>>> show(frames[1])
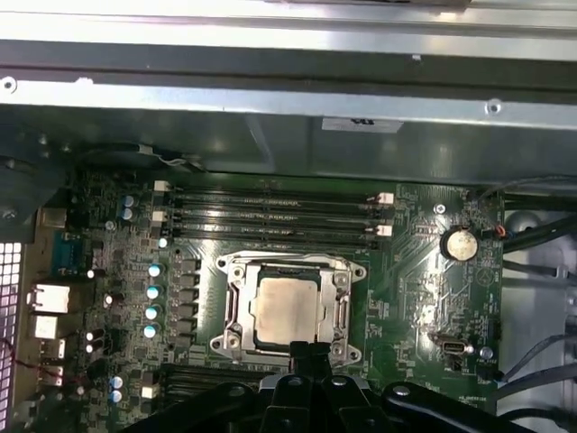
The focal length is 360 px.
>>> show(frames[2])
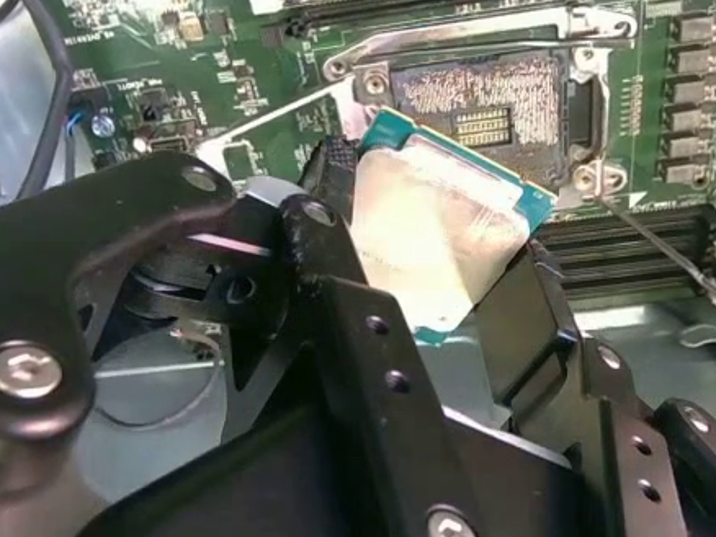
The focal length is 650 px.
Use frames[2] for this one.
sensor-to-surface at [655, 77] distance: 213 millimetres.
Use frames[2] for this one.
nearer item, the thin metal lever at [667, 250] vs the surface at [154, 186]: The surface at [154, 186].
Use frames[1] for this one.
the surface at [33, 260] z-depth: 225 millimetres.
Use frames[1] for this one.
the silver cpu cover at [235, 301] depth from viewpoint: 241 millimetres.
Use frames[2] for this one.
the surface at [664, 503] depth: 82 millimetres.
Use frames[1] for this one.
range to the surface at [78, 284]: 233 millimetres.
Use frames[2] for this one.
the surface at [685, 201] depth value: 241 millimetres.
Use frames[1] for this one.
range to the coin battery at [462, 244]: 235 millimetres.
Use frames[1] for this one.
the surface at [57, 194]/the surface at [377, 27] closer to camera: The surface at [57, 194].
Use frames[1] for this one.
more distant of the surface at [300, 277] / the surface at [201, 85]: The surface at [300, 277].
